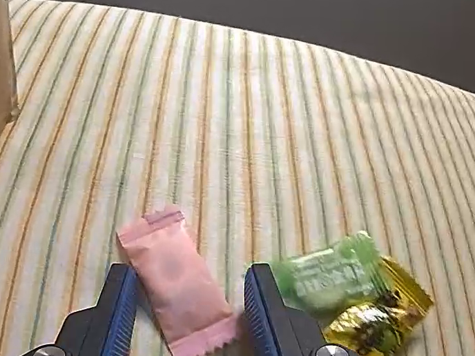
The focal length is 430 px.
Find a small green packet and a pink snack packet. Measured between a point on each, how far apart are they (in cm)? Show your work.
Small green packet: pixel (338, 277), depth: about 13.2 cm
Pink snack packet: pixel (197, 320), depth: about 12.1 cm
Offset in the image plane: about 4.8 cm
Depth offset = 13.2 - 12.1 = 1.1 cm
Straight-line distance = sqrt(offset in the image plane^2 + depth offset^2) = sqrt(4.8^2 + 1.1^2) = 4.9 cm
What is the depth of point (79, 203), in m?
0.141
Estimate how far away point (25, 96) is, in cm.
16.9
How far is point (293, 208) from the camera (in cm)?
15.6
